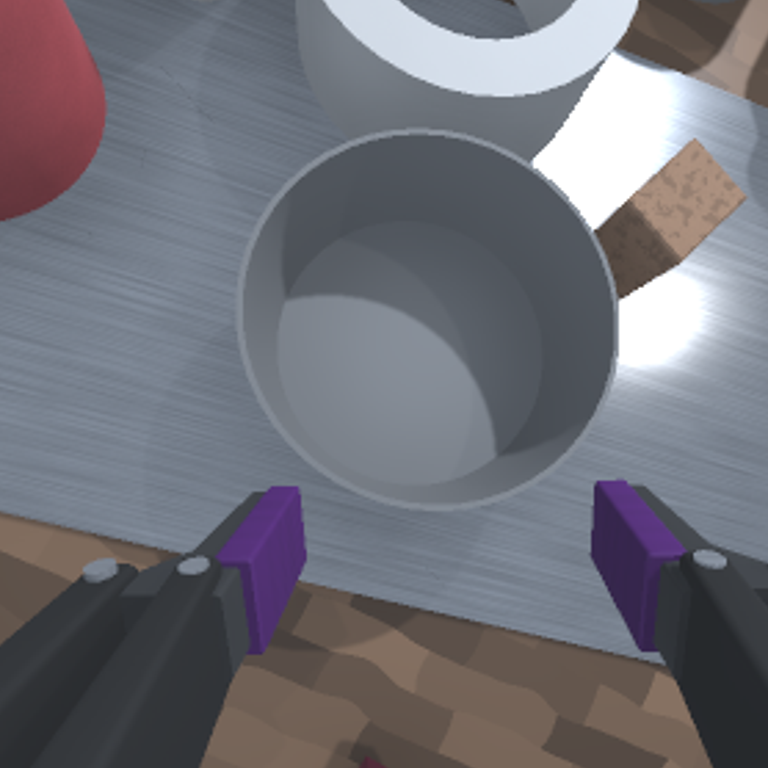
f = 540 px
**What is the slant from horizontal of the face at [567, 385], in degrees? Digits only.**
83

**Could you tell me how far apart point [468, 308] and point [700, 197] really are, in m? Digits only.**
0.080

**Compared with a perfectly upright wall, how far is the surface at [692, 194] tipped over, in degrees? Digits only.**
90

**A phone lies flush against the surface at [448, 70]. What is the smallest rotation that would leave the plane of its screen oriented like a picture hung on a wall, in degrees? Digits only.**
89

